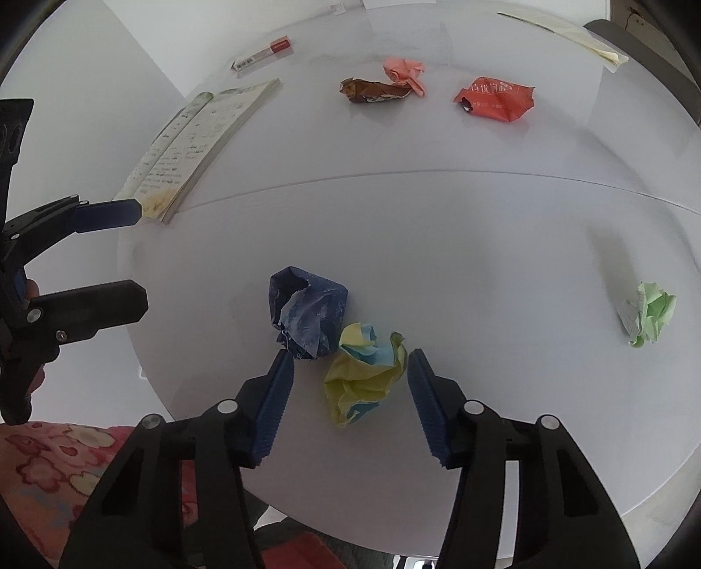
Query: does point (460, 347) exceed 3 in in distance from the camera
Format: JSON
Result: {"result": true}
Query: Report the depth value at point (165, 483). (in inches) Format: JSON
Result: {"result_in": 1.7}
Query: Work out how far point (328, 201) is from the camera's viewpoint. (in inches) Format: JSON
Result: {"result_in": 7.2}
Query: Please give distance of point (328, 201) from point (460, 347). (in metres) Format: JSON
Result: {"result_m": 0.129}
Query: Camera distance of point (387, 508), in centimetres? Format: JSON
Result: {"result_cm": 10.6}
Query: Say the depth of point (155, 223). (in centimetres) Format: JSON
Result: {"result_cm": 25.6}
